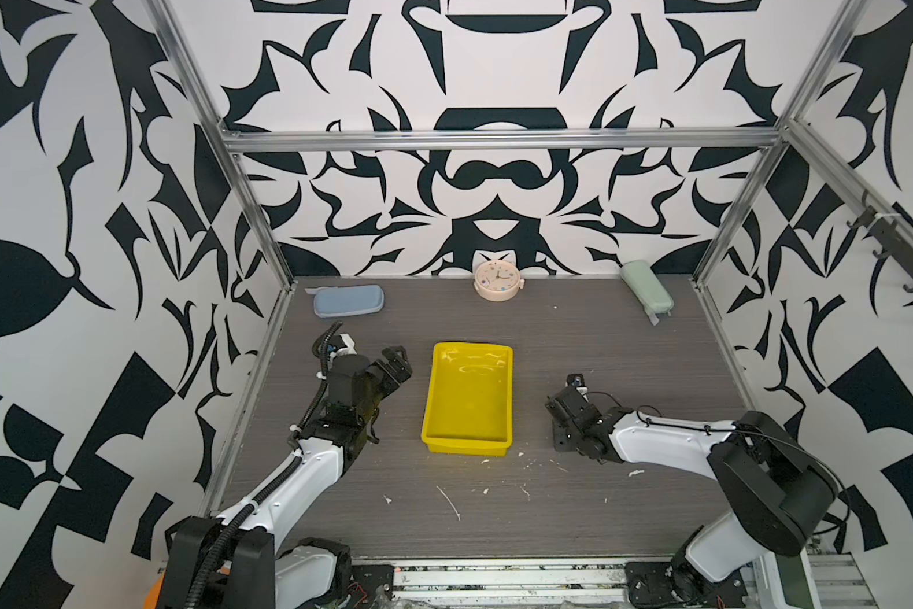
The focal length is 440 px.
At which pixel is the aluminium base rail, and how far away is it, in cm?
(584, 589), 76.3 cm
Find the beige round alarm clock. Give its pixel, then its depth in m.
(496, 281), 1.199 m
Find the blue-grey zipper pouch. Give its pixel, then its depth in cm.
(328, 301), 115.2 cm
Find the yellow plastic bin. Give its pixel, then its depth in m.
(467, 404), 0.978 m
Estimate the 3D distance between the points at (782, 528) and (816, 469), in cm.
8.4
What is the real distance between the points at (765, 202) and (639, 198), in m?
0.28
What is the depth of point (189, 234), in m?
0.87
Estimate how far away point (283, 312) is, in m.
1.22
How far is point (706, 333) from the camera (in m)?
1.14
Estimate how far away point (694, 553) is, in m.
0.64
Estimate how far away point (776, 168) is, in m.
0.98
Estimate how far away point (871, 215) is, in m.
0.70
